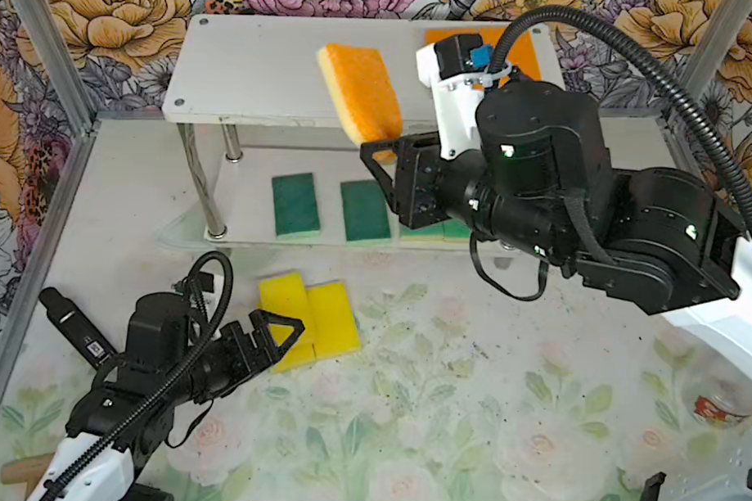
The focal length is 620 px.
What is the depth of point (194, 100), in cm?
77.4
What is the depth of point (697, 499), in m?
0.583
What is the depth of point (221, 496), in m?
0.799
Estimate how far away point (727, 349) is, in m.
0.409
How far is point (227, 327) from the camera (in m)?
0.727
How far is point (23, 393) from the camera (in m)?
0.884
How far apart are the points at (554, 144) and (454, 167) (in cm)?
11.5
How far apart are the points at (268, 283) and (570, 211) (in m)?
0.642
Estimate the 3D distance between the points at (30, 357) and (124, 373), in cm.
38.1
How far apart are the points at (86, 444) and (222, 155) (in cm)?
59.2
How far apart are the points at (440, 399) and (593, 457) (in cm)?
21.2
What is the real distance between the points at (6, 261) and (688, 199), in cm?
100.5
